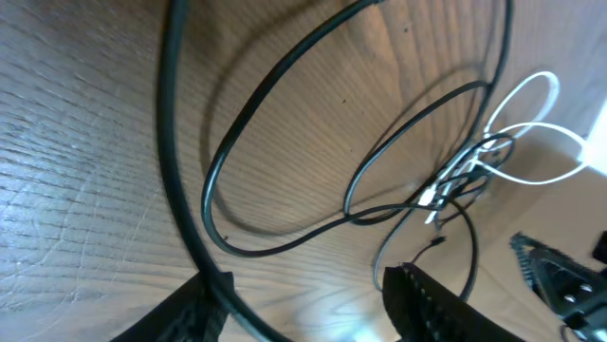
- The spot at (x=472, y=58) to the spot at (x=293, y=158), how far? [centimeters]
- approx. 15.9 centimeters
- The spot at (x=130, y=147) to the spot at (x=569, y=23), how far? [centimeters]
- approx. 38.4 centimeters
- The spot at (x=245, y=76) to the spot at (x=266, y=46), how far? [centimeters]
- approx. 1.5 centimeters
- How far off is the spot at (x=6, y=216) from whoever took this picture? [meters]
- approx. 0.112 meters
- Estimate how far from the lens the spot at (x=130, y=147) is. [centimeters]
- approx. 12.3 centimeters
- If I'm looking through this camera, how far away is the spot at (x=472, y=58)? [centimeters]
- approx. 22.8 centimeters
